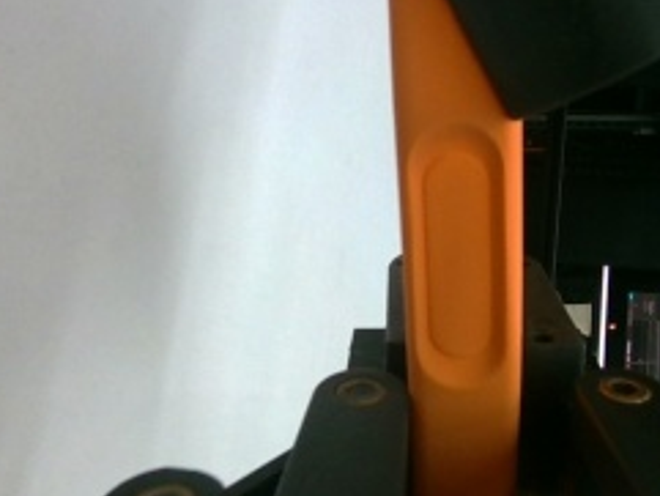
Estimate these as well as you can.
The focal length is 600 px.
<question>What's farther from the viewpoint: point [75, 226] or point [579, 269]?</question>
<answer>point [579, 269]</answer>
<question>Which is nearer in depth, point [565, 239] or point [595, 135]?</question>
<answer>point [565, 239]</answer>
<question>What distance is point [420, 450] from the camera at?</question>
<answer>71 millimeters</answer>
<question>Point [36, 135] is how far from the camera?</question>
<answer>158 millimeters</answer>
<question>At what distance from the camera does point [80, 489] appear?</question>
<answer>177 millimeters</answer>
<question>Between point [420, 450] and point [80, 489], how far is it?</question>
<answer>140 millimeters</answer>
